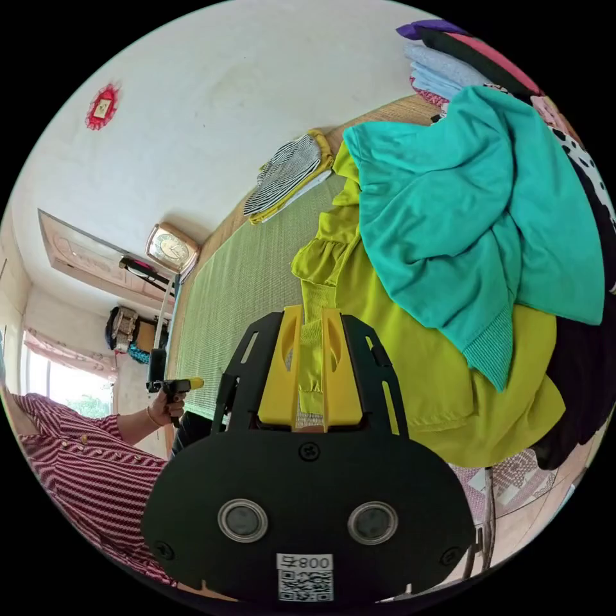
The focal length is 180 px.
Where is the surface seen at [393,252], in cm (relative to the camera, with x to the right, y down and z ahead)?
(10.0, -7.4, 19.8)

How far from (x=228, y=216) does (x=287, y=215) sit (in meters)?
0.610

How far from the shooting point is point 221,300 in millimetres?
591

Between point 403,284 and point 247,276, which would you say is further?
point 247,276

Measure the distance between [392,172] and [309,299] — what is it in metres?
0.297

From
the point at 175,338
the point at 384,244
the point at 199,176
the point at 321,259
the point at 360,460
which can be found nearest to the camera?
the point at 360,460

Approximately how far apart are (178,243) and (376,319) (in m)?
1.277

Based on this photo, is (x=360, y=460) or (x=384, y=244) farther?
(x=384, y=244)

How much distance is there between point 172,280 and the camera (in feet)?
3.915

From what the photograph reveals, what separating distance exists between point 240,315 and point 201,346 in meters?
0.295

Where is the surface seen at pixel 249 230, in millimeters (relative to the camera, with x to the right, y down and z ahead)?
(-231, -316, 618)

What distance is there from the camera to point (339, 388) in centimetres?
7.0

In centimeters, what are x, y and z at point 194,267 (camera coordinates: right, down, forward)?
(-76.5, -29.9, 102.1)

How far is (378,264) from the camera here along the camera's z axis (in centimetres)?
21.3

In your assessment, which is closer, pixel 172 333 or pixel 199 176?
pixel 199 176

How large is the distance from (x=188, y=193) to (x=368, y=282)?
1048 mm

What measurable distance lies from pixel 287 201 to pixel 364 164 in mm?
273

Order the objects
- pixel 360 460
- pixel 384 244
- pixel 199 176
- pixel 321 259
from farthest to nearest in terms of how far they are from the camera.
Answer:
pixel 199 176
pixel 321 259
pixel 384 244
pixel 360 460

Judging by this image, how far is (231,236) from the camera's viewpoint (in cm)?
72.8

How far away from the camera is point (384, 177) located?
26.8cm

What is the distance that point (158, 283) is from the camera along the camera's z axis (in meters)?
1.226

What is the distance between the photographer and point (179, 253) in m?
1.021

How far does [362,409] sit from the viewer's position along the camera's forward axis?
6.2cm
